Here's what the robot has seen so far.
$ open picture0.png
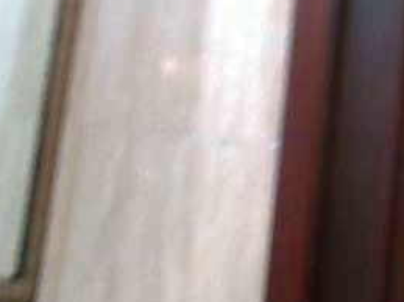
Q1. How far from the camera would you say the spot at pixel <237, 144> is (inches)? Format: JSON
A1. {"estimate_in": 36.9}

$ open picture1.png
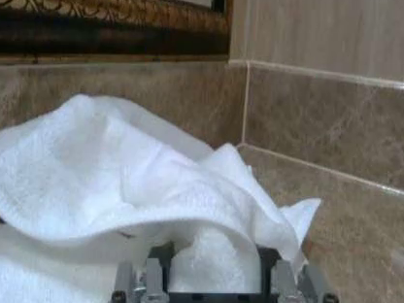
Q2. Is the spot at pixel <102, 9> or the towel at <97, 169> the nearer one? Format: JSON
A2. {"estimate": "towel at <97, 169>"}

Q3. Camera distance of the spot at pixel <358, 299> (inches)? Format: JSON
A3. {"estimate_in": 10.7}

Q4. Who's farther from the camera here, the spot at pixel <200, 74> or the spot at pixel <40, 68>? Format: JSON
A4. {"estimate": "spot at pixel <200, 74>"}

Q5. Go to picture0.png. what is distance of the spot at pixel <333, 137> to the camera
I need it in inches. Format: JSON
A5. {"estimate_in": 36.5}

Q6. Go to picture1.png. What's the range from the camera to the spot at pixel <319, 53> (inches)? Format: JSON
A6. {"estimate_in": 21.1}

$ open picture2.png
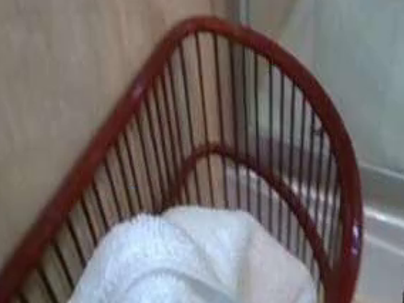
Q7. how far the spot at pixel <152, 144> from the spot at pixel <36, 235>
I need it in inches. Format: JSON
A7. {"estimate_in": 6.5}

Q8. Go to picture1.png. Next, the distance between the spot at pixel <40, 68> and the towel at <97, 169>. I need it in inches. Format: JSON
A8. {"estimate_in": 3.4}

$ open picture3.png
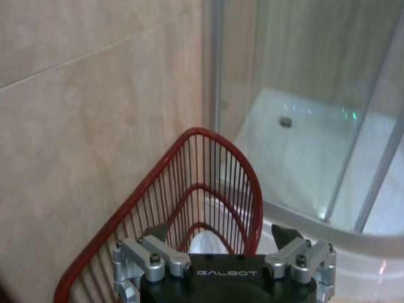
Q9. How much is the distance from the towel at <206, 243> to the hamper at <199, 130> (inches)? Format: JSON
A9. {"estimate_in": 10.4}

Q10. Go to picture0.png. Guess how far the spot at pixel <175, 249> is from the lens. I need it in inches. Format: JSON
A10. {"estimate_in": 37.5}

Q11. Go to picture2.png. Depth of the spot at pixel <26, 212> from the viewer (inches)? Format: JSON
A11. {"estimate_in": 14.7}

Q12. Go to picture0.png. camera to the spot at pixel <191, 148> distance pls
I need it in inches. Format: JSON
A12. {"estimate_in": 38.3}

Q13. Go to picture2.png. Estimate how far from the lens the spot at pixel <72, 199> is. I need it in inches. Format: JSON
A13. {"estimate_in": 15.7}

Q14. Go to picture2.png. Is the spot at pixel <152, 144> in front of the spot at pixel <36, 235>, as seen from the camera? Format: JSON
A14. {"estimate": false}

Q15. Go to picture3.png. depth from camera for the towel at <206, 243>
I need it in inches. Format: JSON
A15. {"estimate_in": 25.4}

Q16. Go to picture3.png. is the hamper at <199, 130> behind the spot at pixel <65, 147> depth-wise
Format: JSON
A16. {"estimate": true}

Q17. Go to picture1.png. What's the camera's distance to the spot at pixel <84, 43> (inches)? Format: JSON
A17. {"estimate_in": 11.0}

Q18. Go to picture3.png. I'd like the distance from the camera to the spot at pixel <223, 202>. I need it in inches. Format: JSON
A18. {"estimate_in": 22.6}

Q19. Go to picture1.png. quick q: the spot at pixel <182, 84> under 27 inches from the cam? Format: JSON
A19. {"estimate": true}

